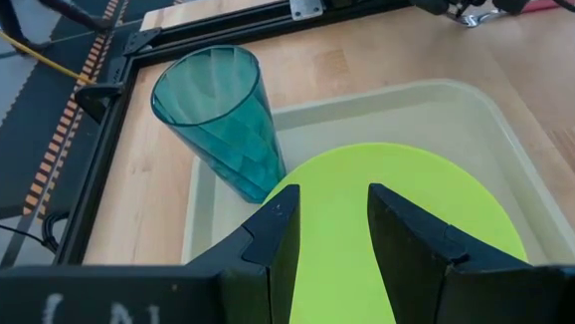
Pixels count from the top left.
Operator: In the wrist camera image, does the tray at pixel [435, 115] need to be moved right or left to be at the cup?
Robot: Left
Operator: Considering only width, is the cup too wide to pass between fingers opened to 7in?
Robot: No
